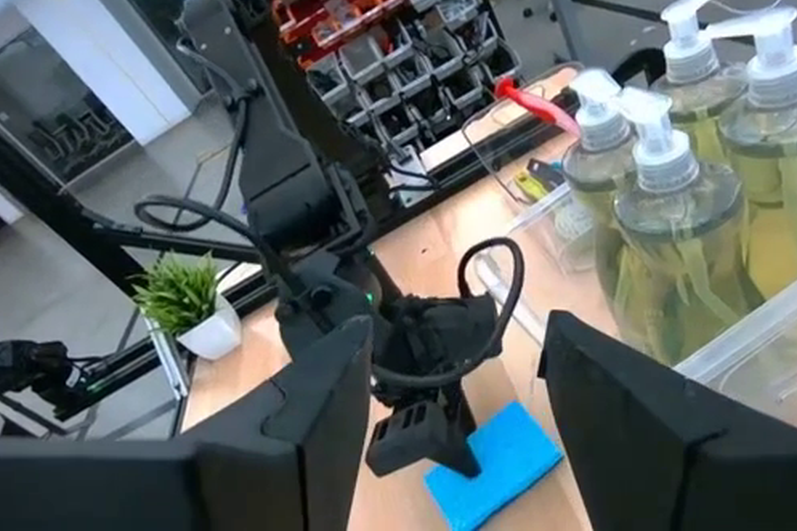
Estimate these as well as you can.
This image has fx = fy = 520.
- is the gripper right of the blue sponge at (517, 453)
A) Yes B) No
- B
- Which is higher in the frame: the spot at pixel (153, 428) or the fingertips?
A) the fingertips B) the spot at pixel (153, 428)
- A
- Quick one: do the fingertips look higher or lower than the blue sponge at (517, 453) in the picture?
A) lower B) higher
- B
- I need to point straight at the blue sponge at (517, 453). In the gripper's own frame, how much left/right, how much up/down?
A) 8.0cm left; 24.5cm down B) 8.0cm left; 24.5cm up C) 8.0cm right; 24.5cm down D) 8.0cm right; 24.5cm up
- C
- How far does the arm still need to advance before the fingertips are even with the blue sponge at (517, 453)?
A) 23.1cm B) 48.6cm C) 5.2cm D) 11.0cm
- A
